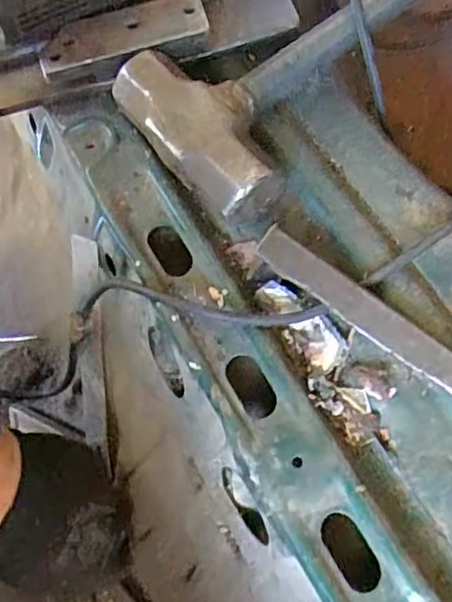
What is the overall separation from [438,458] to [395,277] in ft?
0.338

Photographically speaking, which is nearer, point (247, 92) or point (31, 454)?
point (247, 92)

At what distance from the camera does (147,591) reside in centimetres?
50.5

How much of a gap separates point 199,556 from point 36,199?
1.025 feet

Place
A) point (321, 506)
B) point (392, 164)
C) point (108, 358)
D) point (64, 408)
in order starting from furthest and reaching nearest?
point (64, 408)
point (108, 358)
point (392, 164)
point (321, 506)

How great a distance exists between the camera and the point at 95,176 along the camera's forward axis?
0.415 m

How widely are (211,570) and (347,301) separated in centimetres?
21.8

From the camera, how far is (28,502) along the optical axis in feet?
1.613

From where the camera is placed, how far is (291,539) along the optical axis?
12.97 inches

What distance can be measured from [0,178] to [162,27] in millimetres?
276

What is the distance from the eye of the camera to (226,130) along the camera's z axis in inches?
14.79

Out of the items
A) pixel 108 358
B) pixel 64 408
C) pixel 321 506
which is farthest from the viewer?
pixel 64 408

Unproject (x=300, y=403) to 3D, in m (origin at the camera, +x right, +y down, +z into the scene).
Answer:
(0.041, 0.056, 0.347)

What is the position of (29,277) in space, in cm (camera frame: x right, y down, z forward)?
(-17.3, -2.2, 57.0)

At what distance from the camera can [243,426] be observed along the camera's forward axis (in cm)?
34.9

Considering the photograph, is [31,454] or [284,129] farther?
[31,454]

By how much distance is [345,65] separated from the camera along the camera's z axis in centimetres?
41.2

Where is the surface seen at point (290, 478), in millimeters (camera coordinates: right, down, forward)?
(34, 92, 335)

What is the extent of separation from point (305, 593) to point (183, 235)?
0.719ft

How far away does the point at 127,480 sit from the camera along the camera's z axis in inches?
19.96

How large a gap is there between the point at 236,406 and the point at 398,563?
4.48 inches

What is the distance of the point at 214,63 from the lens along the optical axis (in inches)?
16.86
